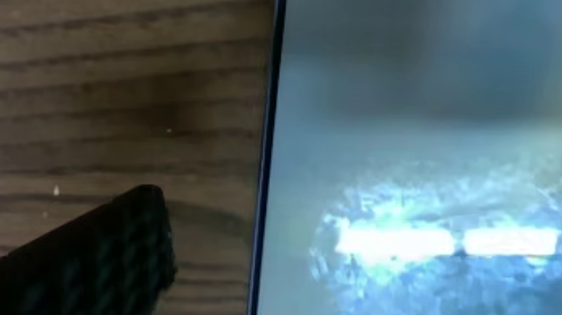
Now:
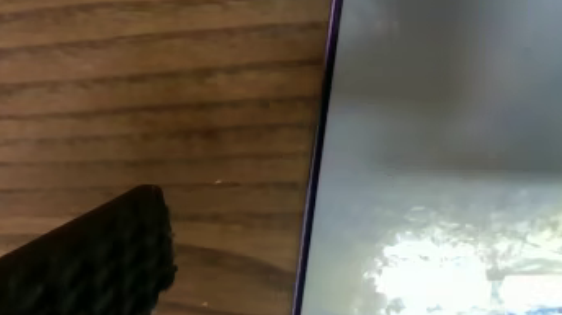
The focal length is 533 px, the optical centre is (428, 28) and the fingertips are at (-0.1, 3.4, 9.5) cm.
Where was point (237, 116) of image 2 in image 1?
[186, 62]
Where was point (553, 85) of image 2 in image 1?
[510, 23]
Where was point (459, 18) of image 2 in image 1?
out of view
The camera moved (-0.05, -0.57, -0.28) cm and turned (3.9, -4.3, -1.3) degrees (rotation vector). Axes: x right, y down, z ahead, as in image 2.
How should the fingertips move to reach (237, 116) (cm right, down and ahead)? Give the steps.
Match in image 1: (186, 62)
Lens distortion: small
With the camera's turn undone = (186, 62) rotated by (-3.9, 4.3, 1.3) degrees = (230, 92)
Parallax in y = 92 - 116 = -24 px
Pixels from centre = 92 - 28 = 64 px
Depth = (focal length * move down - pixels from centre * move ahead) / parallax = (533 * (-0.57) - 64 * (-0.28)) / (-24) = (-303.81 - (-17.92)) / (-24) = -285.89 / (-24) = 11.9 cm
Right of the camera = (x - centre x) * depth / focal length = (237 - 428) * 11.9 / 533 = -4.3 cm
Down from the camera = (y - centre y) * depth / focal length = (116 - 28) * 11.9 / 533 = 2.0 cm
Offset = (right, down, depth) - fingertips = (-4.3, 2.0, 11.9) - (-0.1, 3.4, 9.5) = (-4.2, -1.4, 2.4) cm
Between the fingers? no
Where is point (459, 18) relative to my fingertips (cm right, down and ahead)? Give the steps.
Match in image 1: out of view, so can't triangulate
Depth by eye: about 9.9 cm
Right of the camera = (x - centre x) * depth / focal length = (459 - 428) * 9.9 / 533 = 0.6 cm
Down from the camera = (y - centre y) * depth / focal length = (18 - 28) * 9.9 / 533 = -0.2 cm
Offset = (right, down, depth) - fingertips = (0.6, -0.2, 9.9) - (-0.1, 3.4, 9.5) = (0.7, -3.6, 0.4) cm
Between the fingers? no
